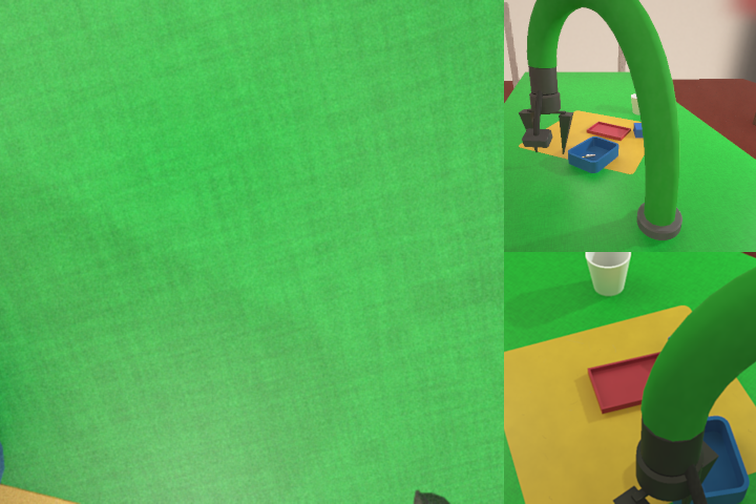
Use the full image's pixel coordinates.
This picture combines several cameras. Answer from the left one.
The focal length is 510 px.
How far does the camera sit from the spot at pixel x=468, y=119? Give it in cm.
around 10.2 cm
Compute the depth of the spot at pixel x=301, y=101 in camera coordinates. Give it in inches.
around 3.8 in
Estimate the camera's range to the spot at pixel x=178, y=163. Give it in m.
around 0.097 m
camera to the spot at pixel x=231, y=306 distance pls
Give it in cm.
around 10.7 cm
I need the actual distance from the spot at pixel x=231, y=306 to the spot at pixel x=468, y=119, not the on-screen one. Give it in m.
around 0.058 m
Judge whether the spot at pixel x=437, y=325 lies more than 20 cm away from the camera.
no
